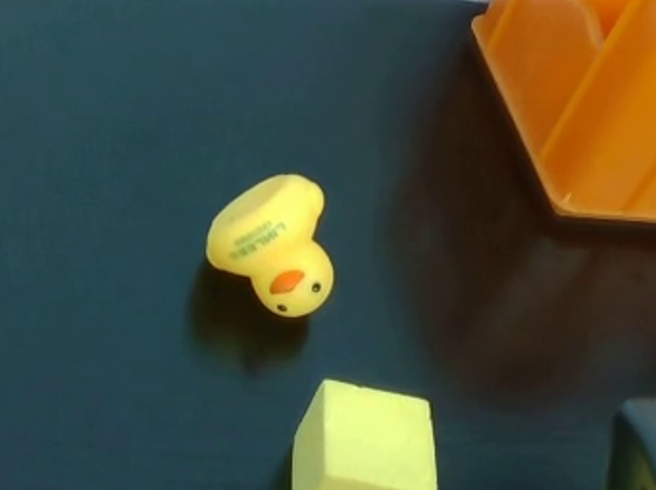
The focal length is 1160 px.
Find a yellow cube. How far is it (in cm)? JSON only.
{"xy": [362, 444], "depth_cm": 36.4}
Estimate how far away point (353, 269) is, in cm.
47.3
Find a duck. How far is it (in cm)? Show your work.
Position in the image: (260, 239)
Opposite edges: (233, 200), (333, 278)
Size in pixels = sqrt((333 - 233)^2 + (278 - 200)^2) = 127 px
True size: about 4.9 cm
Depth = focal length * true size / size in pixels = 1160 * 4.9 / 127 = 44.8 cm
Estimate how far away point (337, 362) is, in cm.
43.5
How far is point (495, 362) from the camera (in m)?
0.456
